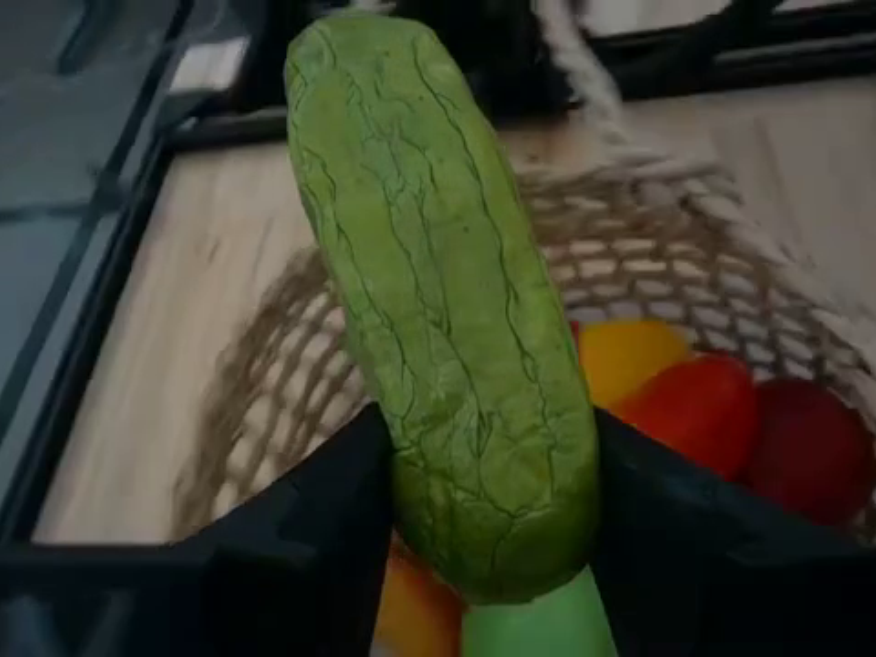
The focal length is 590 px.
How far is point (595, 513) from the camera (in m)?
0.088
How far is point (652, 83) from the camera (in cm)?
50.4
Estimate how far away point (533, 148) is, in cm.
52.5
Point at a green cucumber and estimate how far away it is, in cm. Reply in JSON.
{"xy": [437, 311], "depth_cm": 9.2}
